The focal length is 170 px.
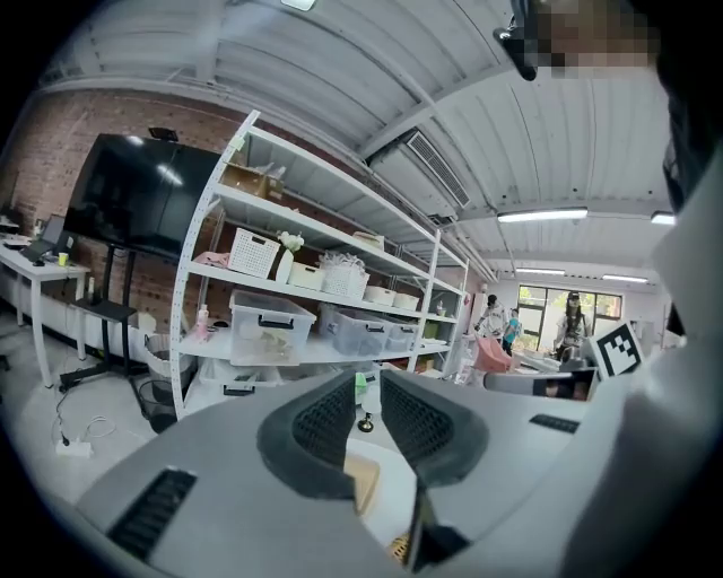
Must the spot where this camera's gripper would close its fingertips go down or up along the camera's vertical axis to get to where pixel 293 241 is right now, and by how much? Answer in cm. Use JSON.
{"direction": "up", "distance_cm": 33.7}

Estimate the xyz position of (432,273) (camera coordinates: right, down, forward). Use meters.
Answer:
(0.748, -0.169, 1.798)

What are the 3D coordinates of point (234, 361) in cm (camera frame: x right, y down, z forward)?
(-61.5, 34.6, 65.3)

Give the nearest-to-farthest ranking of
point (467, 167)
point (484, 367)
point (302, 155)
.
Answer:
1. point (302, 155)
2. point (467, 167)
3. point (484, 367)

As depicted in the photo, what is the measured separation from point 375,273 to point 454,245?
2.161 metres

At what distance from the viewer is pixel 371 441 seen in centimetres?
102.4

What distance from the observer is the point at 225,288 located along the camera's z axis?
47.17 inches

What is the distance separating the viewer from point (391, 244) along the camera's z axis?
7.367 feet

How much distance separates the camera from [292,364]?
0.850 meters

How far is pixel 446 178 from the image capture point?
1712 millimetres

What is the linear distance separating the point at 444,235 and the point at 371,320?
234.6cm

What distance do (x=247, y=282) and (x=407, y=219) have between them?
1374 millimetres

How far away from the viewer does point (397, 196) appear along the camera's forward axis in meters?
2.163

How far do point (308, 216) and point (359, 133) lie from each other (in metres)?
1.225

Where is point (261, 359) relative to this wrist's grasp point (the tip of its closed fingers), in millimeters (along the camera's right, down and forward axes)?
(-525, 303, 633)

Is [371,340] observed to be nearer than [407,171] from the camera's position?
Yes

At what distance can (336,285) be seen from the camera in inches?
47.32

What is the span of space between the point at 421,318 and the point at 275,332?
1.455 m

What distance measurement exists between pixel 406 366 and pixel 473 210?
9.133 ft

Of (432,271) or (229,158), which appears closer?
(229,158)

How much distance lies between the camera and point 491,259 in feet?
12.675

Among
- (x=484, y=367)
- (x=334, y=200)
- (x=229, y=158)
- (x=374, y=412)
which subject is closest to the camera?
(x=229, y=158)

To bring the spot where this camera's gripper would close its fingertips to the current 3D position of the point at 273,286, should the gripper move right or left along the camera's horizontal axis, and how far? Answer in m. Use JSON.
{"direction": "left", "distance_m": 0.509}

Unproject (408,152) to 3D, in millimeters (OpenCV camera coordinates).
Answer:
(471, -1460, 1502)

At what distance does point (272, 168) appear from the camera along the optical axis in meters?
0.856

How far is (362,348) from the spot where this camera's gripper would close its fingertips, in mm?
1200

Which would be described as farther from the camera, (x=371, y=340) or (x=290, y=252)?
(x=371, y=340)
